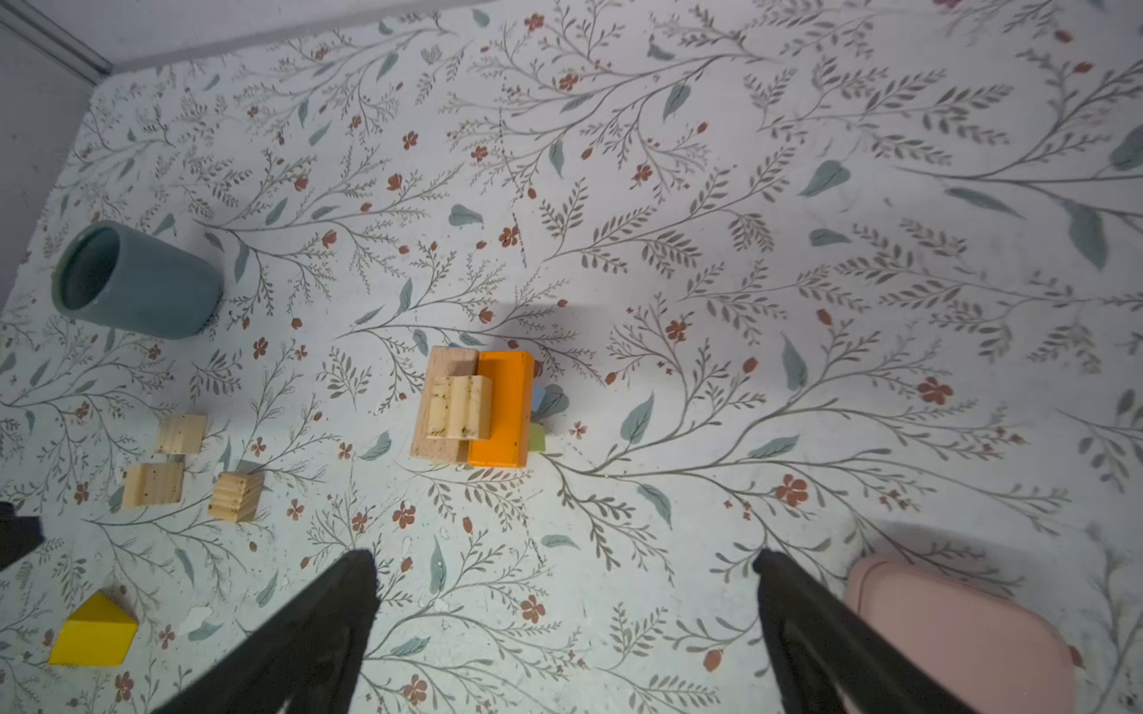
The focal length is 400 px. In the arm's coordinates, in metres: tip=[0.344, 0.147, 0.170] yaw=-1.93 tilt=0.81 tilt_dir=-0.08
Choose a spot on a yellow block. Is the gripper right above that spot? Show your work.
Yellow block: pixel (97, 633)
Spot straight below the gripper: (636, 518)
Error right in the image ≈ -0.399 m
Error up in the image ≈ -0.077 m
Image right, in the arm's axes = (cos(yaw), sin(yaw)) = (cos(-1.93), sin(-1.93)) = (-0.352, -0.936)
Image up, in the arm's axes = (-sin(yaw), cos(yaw)) = (0.936, -0.352)
Move = error right × image right + error up × image up = -0.399 × (-0.352, -0.936) + (-0.077) × (0.936, -0.352) = (0.068, 0.401) m
New position = tip + move = (0.344, 0.147) + (0.068, 0.401) = (0.412, 0.548) m
Length of the move = √(0.068² + 0.401²) = 0.407 m
Lined up (within 0.02 m)? 0.407 ≥ 0.02, so no
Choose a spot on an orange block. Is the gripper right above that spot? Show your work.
Orange block: pixel (502, 452)
Spot straight below the gripper: (636, 518)
Error right in the image ≈ -0.060 m
Error up in the image ≈ 0.034 m
Image right, in the arm's axes = (cos(yaw), sin(yaw)) = (cos(-1.93), sin(-1.93)) = (-0.352, -0.936)
Image up, in the arm's axes = (-sin(yaw), cos(yaw)) = (0.936, -0.352)
Move = error right × image right + error up × image up = -0.060 × (-0.352, -0.936) + 0.034 × (0.936, -0.352) = (0.053, 0.044) m
New position = tip + move = (0.344, 0.147) + (0.053, 0.044) = (0.397, 0.191) m
Length of the move = √(0.053² + 0.044²) = 0.069 m
Lined up (within 0.02 m)? 0.069 ≥ 0.02, so no
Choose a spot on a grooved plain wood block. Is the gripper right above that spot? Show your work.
Grooved plain wood block: pixel (152, 484)
Spot straight below the gripper: (636, 518)
Error right in the image ≈ -0.372 m
Error up in the image ≈ 0.021 m
Image right, in the arm's axes = (cos(yaw), sin(yaw)) = (cos(-1.93), sin(-1.93)) = (-0.352, -0.936)
Image up, in the arm's axes = (-sin(yaw), cos(yaw)) = (0.936, -0.352)
Move = error right × image right + error up × image up = -0.372 × (-0.352, -0.936) + 0.021 × (0.936, -0.352) = (0.151, 0.341) m
New position = tip + move = (0.344, 0.147) + (0.151, 0.341) = (0.495, 0.488) m
Length of the move = √(0.151² + 0.341²) = 0.373 m
Lined up (within 0.02 m)? 0.373 ≥ 0.02, so no
